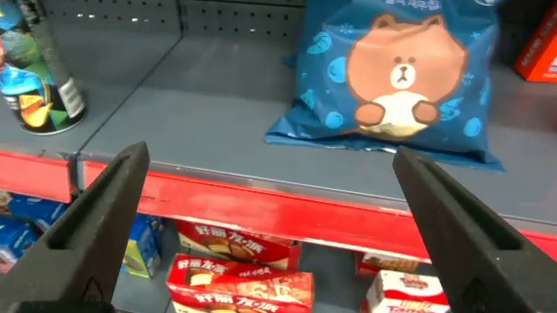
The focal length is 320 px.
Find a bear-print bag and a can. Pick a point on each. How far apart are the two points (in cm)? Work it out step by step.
Bear-print bag: at (396, 46), depth ≈ 24.2 cm
Can: at (0, 13), depth ≈ 24.5 cm
Difference across the image ≈ 30.4 cm
Depth difference = 24.5 - 24.2 = 0.3 cm
Distance = √(difference across the image² + depth difference²) = √(30.4² + 0.3²) = 30.4 cm
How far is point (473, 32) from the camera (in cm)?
23.4
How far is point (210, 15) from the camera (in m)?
0.467
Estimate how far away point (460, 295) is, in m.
0.084
